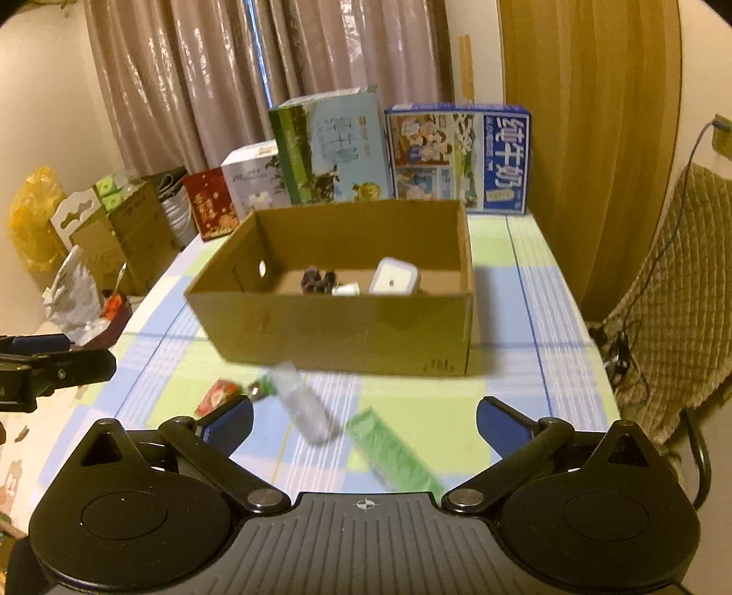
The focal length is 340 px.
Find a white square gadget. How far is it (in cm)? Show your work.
Pixel: (394, 276)
Edges: (372, 276), (419, 277)
Size in pixels = sqrt((419 - 372)^2 + (277 - 276)^2) = 47 px
Physical size: about 7.0 cm
Depth = focal length * physical size / size in pixels = 340 * 7.0 / 47 = 50.6 cm
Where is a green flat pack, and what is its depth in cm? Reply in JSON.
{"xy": [394, 453], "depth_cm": 28.4}
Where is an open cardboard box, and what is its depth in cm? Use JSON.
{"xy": [339, 330], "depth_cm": 37.0}
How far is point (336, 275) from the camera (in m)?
0.579
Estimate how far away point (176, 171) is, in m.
1.463
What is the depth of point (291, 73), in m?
1.212
